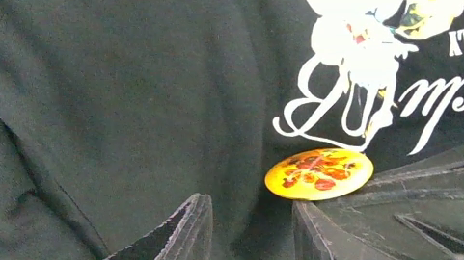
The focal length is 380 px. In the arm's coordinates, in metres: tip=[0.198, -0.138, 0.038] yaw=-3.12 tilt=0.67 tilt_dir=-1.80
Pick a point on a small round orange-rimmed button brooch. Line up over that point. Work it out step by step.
Small round orange-rimmed button brooch: at (321, 173)
Where the gripper would land: (242, 190)
Gap right in the image: about 0.027 m
Gap up in the image: about 0.012 m
Image right, in the arm's axes = (cos(yaw), sin(yaw)) = (cos(-3.12), sin(-3.12)) = (-1.000, -0.022)
Image up, in the arm's axes = (-sin(yaw), cos(yaw)) = (0.022, -1.000)
Move = gap right * image right + gap up * image up = 0.027 * (-1.000, -0.022) + 0.012 * (0.022, -1.000) = (-0.027, -0.013) m
New position = tip + move = (0.198, -0.138) + (-0.027, -0.013) = (0.171, -0.151) m
Distance to move = sqrt((-0.027)^2 + (-0.013)^2) = 0.030 m
Already lined up (within 0.02 m)? 0.030 >= 0.02, so no
